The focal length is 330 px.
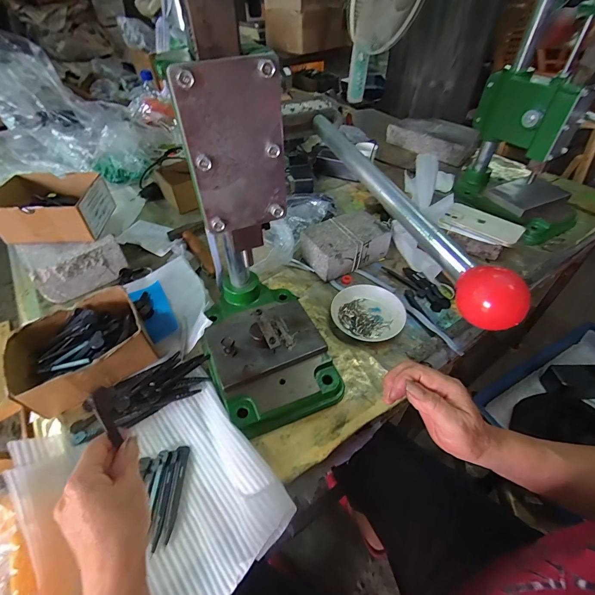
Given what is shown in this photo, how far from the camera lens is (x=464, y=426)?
290 mm

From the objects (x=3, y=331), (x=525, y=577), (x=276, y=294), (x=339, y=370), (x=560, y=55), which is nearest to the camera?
(x=525, y=577)

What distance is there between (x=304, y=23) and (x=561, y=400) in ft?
5.592

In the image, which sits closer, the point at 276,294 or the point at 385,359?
the point at 385,359

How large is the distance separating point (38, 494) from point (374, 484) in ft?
1.256

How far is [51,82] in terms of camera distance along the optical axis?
99.7 centimetres

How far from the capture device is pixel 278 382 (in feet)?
1.409

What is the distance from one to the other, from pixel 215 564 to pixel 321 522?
0.550m

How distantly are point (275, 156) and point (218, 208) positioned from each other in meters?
0.066

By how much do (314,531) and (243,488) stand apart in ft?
1.785

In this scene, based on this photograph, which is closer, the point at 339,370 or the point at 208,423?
the point at 208,423

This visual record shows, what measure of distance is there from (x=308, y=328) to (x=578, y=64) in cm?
62.2

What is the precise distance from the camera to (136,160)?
86.9 centimetres

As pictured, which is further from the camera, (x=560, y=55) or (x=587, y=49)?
(x=560, y=55)

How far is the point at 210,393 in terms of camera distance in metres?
0.449

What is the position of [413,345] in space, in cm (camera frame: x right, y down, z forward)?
(17.9, 7.5, 51.2)

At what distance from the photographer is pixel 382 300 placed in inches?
22.38

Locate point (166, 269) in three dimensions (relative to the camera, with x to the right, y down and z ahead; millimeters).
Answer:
(-240, -51, 604)

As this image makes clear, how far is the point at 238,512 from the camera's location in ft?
1.119

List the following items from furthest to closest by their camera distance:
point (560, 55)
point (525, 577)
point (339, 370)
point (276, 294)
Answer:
point (560, 55) > point (276, 294) > point (339, 370) > point (525, 577)

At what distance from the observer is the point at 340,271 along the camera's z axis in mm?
608

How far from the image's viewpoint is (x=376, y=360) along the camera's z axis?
0.494m

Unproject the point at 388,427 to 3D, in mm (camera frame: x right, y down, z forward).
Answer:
(129, 184, 468)
